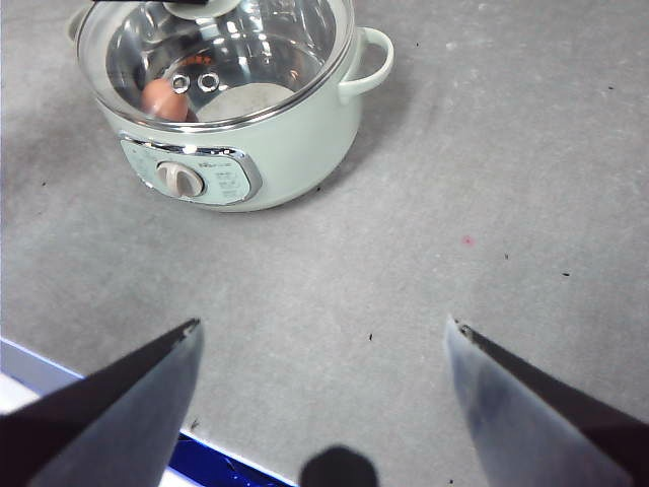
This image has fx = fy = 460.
How much further from the lens than pixel <312, 93> is the egg @ <163, 98>?
Answer: That's about 7 cm.
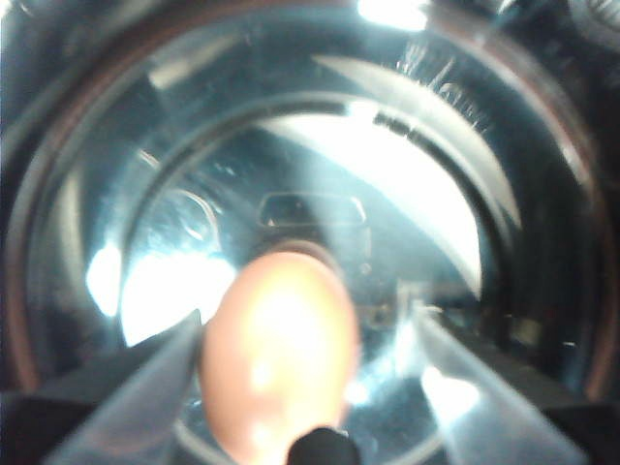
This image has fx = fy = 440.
How much further from the lens than pixel <473, 362> is pixel <410, 444>?
Answer: That's about 7 cm.
